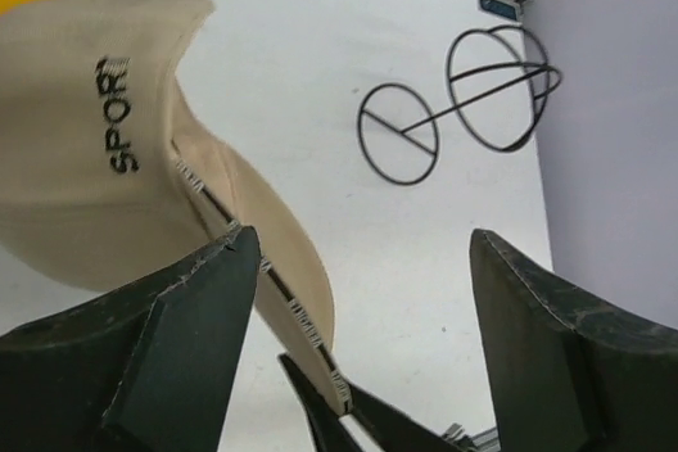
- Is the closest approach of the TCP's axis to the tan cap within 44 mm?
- no
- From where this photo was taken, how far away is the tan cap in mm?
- 201 mm
